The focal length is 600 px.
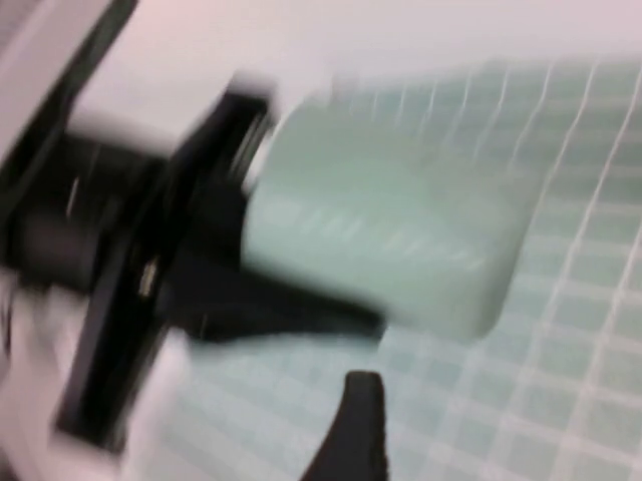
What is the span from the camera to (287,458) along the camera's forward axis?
558 mm

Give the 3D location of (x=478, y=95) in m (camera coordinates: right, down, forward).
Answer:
(0.177, -0.163, 0.650)

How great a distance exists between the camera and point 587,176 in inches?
20.43

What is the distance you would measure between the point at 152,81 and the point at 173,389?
1.823 feet

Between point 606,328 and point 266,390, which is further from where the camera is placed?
point 266,390

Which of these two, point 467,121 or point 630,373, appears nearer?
point 630,373

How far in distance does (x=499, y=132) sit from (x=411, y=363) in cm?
24.9

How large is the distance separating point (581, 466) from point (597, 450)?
0.015 metres

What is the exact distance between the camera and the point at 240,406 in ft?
2.072

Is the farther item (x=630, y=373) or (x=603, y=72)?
(x=603, y=72)

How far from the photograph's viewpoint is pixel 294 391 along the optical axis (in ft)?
1.953

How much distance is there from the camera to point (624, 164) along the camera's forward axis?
0.506 m

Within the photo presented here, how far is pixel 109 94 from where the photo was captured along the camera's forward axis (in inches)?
44.51

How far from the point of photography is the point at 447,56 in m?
0.684

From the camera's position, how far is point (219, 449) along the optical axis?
618 mm

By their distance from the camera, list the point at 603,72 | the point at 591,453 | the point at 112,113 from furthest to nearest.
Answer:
the point at 112,113
the point at 603,72
the point at 591,453

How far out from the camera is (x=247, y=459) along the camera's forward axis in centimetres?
58.8

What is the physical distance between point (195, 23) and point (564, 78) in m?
0.525

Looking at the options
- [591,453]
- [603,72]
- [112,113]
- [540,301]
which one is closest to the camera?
[591,453]

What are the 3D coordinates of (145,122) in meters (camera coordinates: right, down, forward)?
(-0.307, -0.232, 1.122)

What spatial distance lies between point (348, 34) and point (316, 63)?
7.2cm

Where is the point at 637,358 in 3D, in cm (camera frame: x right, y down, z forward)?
(22.0, 7.5, 41.4)

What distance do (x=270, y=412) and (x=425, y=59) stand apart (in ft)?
1.411
